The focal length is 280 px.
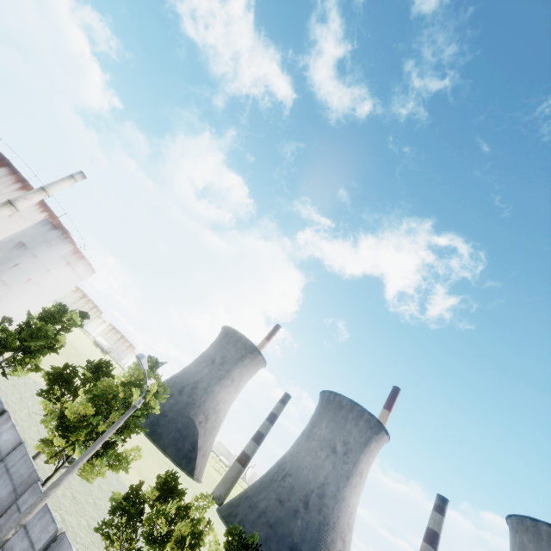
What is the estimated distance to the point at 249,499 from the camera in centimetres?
7062

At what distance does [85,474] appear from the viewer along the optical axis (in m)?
16.4

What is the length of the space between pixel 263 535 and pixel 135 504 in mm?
66951

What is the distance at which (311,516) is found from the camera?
65.6m

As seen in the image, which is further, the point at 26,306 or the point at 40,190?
the point at 26,306

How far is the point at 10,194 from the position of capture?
224ft

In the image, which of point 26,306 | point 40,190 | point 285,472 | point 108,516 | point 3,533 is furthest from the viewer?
point 285,472

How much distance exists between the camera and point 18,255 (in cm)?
4562

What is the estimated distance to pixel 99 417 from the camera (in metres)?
15.3

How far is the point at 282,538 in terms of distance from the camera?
6131 cm

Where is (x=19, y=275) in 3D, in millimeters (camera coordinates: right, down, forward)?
(-42039, 71, 45219)

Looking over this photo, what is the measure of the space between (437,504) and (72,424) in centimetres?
9581

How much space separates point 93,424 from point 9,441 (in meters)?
4.10

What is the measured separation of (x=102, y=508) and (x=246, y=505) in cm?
5704

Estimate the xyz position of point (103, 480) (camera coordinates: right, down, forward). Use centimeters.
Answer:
(-1932, 2309, 3098)

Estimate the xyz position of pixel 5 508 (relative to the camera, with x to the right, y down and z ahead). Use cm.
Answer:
(-1222, 1055, 1248)

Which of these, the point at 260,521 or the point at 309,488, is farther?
the point at 309,488

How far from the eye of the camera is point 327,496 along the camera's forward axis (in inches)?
2729

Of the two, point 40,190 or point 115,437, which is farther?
point 40,190

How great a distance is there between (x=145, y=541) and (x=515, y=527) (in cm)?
9698

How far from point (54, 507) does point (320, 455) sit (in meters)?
70.9

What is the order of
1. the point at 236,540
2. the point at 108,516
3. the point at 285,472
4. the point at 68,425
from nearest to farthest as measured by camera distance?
the point at 236,540, the point at 68,425, the point at 108,516, the point at 285,472

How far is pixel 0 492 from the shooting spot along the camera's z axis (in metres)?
13.0
